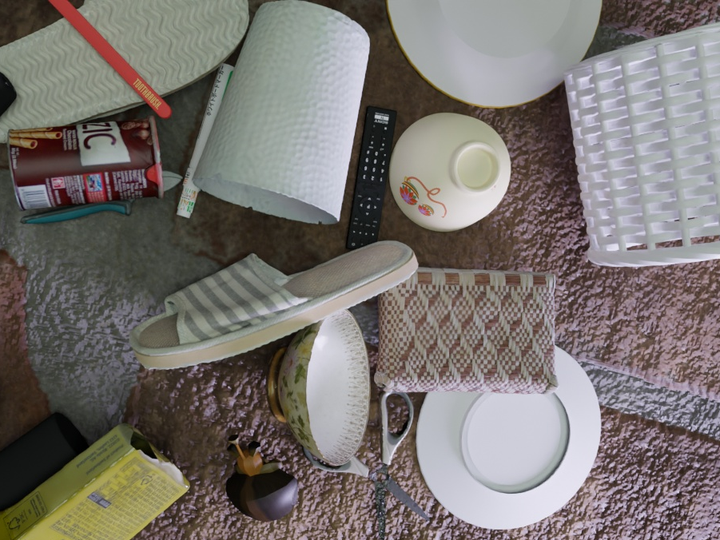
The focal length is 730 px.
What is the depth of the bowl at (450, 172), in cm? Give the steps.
Endpoints: (389, 172), (511, 172)
Physical size: about 11.6 cm
Apparent size = 511 - 389 = 122 px
Distance from the camera = focal length * physical size / apparent size = 730 * 11.6 / 122 = 69.4 cm
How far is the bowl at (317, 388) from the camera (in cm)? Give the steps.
Endpoints: (328, 316), (336, 466)
Physical size: about 14.0 cm
Apparent size = sqrt((336 - 328)^2 + (466 - 316)^2) = 150 px
Distance from the camera = focal length * physical size / apparent size = 730 * 14.0 / 150 = 68.1 cm
